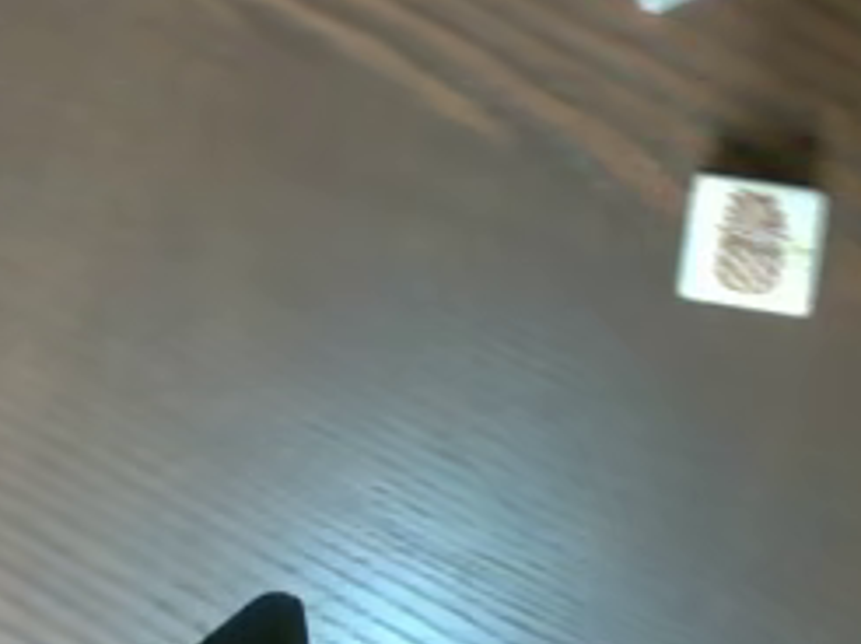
Operator: How wide is the plain wooden cube @ 750,250, for grasping purposes?
Robot: 3.2 centimeters
Operator: The plain wooden cube @ 750,250 — depth?
Robot: 26.8 centimeters
